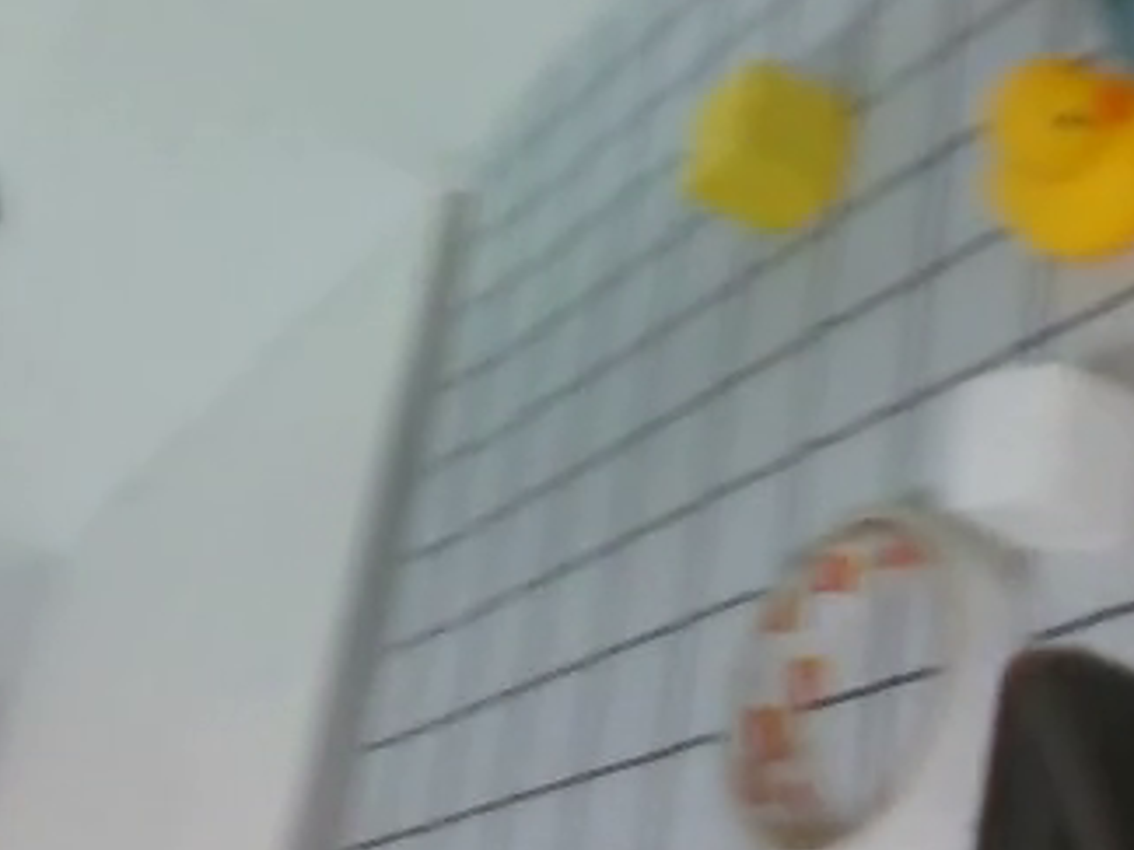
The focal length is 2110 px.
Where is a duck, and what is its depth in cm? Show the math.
Position in the image: (1086, 141)
Edge pixels: (1090, 68), (1090, 260)
Span in the image = 260 - 68 = 192 px
True span ≈ 4.4 cm
Distance = focal length × true span / span in the image = 2110 × 4.4 / 192 = 48.4 cm
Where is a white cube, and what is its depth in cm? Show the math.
Position in the image: (1048, 445)
Edge pixels: (1036, 546), (1057, 365)
Span in the image = √((1057 - 1036)² + (546 - 365)²) = 182 px
True span ≈ 3.9 cm
Distance = focal length × true span / span in the image = 2110 × 3.9 / 182 = 45.2 cm
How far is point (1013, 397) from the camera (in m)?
0.452
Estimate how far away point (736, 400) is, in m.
0.620
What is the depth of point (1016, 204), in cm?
48.6
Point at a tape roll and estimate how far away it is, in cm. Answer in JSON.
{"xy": [908, 592], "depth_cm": 49.3}
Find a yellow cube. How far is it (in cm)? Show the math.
Position in the image: (768, 166)
Edge pixels: (746, 225), (796, 75)
Span in the image = √((796 - 746)² + (225 - 75)²) = 158 px
True span ≈ 4.7 cm
Distance = focal length × true span / span in the image = 2110 × 4.7 / 158 = 62.8 cm
